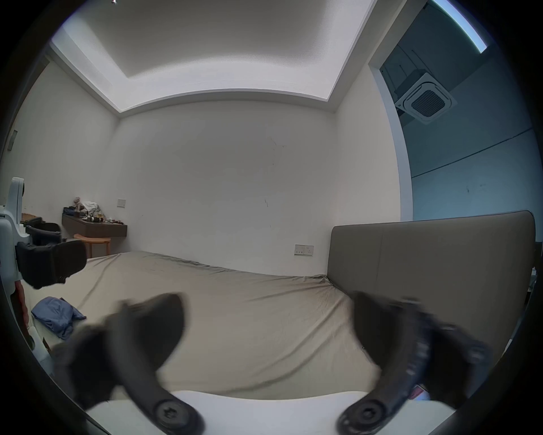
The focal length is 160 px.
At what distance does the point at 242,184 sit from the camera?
149.0 cm

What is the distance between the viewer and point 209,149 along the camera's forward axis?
1506 mm

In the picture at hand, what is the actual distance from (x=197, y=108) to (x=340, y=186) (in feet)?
6.202

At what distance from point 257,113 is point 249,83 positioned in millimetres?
428

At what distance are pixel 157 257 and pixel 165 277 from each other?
57.6 cm

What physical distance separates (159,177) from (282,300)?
171.8 centimetres

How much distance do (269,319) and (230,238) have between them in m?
0.922

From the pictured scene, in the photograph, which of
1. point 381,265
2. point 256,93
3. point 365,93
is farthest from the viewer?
point 256,93

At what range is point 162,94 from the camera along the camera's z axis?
1.424 metres

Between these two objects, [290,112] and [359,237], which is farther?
[290,112]

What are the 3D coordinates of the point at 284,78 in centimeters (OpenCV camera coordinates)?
(14.5, -159.5, 138.4)

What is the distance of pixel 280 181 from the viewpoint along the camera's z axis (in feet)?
4.938

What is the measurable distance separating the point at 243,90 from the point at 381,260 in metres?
2.020

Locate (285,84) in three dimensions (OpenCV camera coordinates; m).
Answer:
(0.157, -1.556, 1.451)

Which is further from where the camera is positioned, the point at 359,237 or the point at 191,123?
the point at 191,123

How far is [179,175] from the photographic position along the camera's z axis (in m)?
1.473

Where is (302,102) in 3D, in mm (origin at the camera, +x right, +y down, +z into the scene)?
(359, -1336, 1528)

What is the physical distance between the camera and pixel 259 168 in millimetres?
1507

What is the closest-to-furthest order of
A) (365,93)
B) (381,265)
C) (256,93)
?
1. (381,265)
2. (365,93)
3. (256,93)

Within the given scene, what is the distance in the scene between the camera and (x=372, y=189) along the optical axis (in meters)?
0.933

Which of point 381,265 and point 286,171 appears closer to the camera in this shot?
point 381,265

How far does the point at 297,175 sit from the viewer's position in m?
1.516

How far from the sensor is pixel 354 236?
1.009 m
